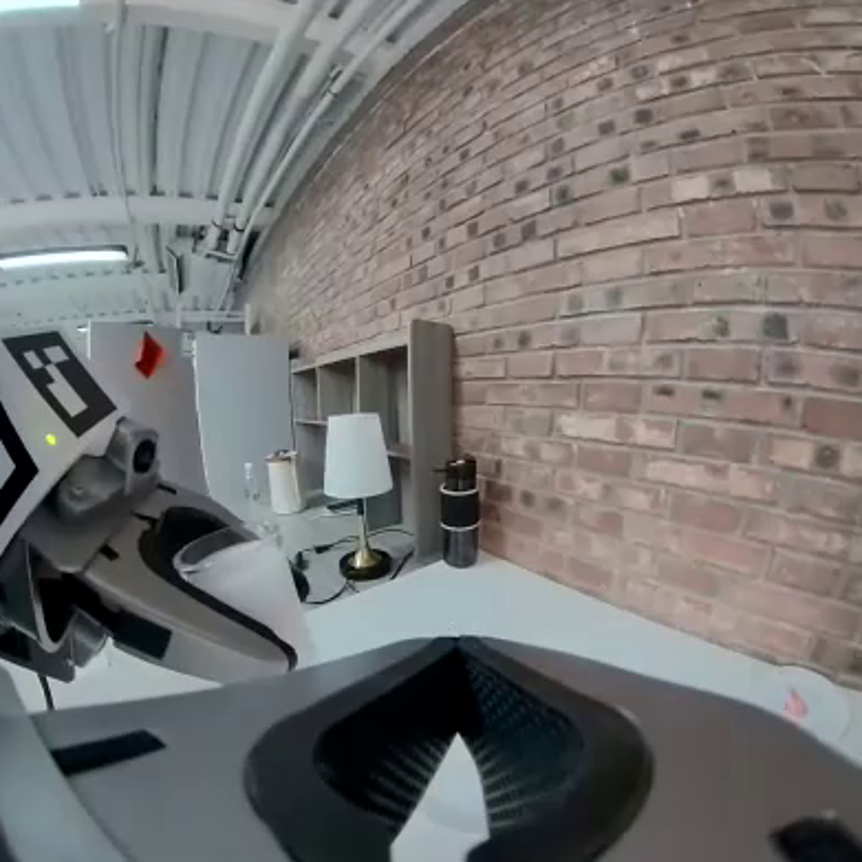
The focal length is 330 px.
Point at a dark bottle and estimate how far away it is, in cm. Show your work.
Location: (459, 516)
Edge pixels: (460, 457), (460, 565)
Size in the image = 565 - 457 = 108 px
Physical size: about 25.2 cm
Depth = focal length * physical size / size in the image = 330 * 25.2 / 108 = 77.0 cm
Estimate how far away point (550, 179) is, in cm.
53.0
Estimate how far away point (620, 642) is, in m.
0.503
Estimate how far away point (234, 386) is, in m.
1.429
